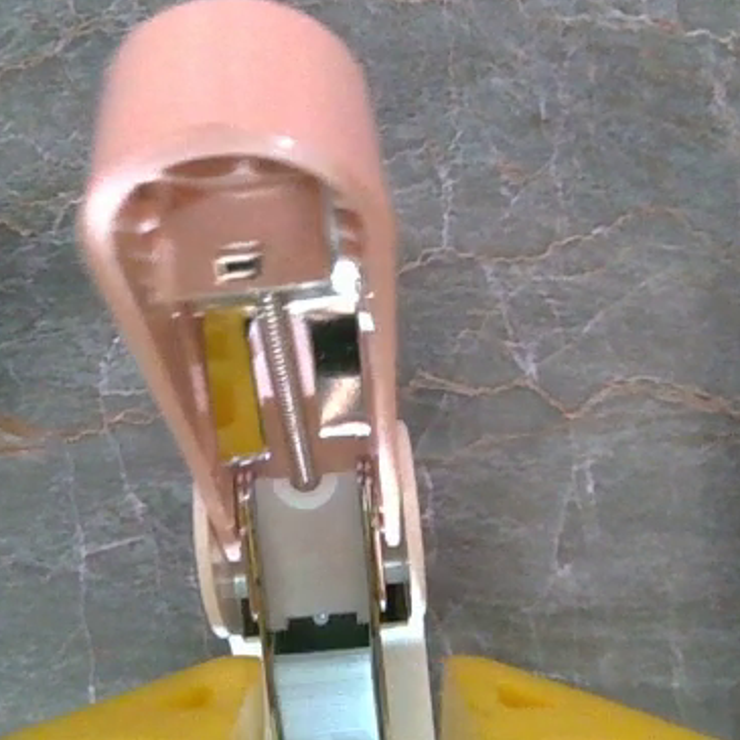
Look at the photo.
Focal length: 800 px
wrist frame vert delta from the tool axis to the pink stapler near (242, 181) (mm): 62 up
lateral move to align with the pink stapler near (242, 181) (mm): 8 left
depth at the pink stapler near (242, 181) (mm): 56
